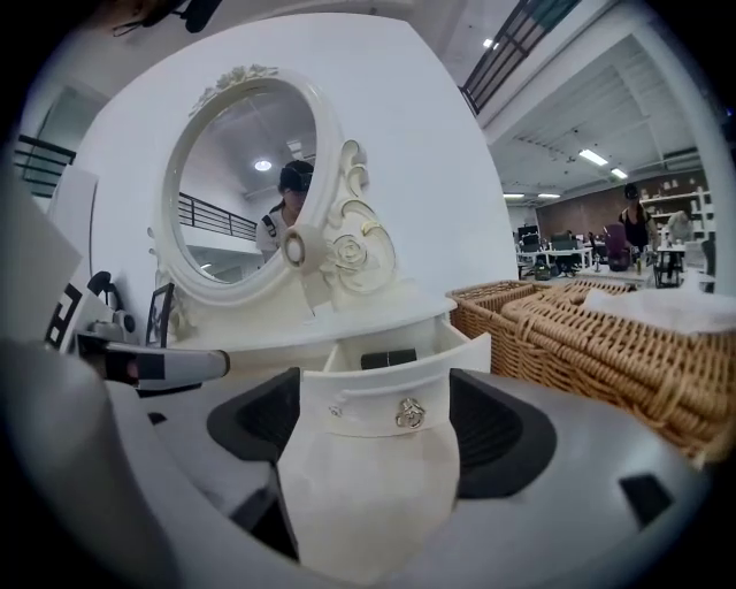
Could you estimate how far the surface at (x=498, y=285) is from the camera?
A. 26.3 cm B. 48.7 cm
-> A
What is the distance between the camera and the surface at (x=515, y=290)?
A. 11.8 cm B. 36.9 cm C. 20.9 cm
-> C
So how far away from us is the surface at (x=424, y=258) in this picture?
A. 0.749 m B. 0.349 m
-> B
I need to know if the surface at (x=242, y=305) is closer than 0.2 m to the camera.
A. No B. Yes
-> A
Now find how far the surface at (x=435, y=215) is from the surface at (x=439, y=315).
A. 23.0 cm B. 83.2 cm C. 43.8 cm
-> A
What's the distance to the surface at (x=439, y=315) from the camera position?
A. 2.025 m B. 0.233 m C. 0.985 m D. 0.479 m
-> B
